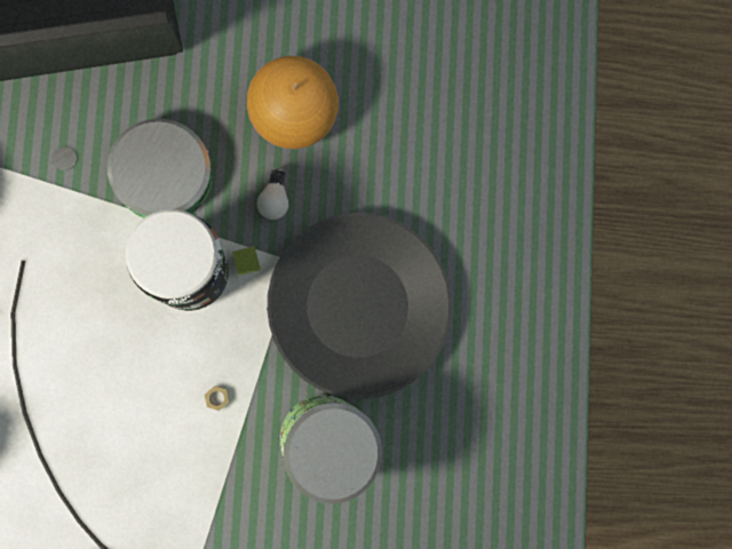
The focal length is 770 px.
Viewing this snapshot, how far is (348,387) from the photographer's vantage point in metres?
0.666

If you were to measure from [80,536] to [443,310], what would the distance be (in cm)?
36.3

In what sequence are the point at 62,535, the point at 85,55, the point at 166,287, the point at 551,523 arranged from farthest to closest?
the point at 551,523, the point at 62,535, the point at 85,55, the point at 166,287

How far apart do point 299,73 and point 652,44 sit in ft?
3.370

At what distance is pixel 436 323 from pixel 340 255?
0.105 meters

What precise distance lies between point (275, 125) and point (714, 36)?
45.00 inches

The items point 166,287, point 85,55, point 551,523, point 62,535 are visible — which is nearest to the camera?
point 166,287

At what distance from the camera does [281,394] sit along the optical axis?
0.677m

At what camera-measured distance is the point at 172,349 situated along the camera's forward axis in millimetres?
667

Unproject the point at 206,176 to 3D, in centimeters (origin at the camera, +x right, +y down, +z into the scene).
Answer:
(-13.6, -8.3, 65.2)

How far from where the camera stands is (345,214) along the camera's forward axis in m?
0.676

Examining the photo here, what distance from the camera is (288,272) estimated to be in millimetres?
671

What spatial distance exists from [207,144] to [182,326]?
0.164 metres

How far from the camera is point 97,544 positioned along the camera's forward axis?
64.0 centimetres

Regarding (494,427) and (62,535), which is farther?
(494,427)

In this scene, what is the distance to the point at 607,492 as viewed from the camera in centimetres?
133.8

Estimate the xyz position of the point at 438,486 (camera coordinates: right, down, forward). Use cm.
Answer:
(6.5, 19.0, 68.7)

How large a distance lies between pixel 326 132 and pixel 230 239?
0.128m

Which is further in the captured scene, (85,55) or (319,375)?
(319,375)

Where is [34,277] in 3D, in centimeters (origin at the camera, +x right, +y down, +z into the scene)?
(-28.4, 0.2, 65.7)

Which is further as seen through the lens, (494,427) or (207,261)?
(494,427)

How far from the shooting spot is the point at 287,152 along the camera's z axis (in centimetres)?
69.8

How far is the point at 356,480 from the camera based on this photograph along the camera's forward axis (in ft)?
1.868
